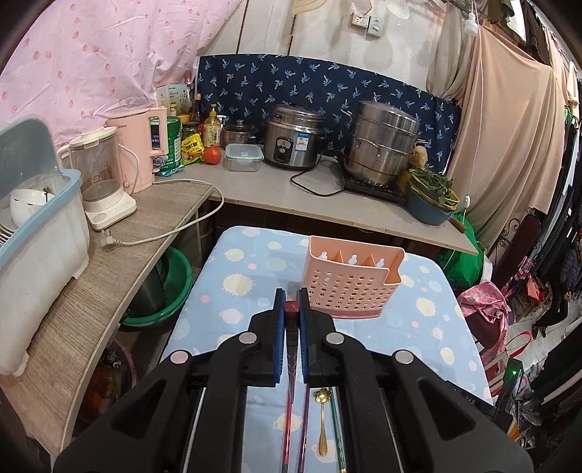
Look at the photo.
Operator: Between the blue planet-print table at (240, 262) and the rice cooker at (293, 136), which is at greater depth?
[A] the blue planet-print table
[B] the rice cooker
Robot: B
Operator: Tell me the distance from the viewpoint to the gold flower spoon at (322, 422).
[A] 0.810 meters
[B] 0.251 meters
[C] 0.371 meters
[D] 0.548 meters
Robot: B
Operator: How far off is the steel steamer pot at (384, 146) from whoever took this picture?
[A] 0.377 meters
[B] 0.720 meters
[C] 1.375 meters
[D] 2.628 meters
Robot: B
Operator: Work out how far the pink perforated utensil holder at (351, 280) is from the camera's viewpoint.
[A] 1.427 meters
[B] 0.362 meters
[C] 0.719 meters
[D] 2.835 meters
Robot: B
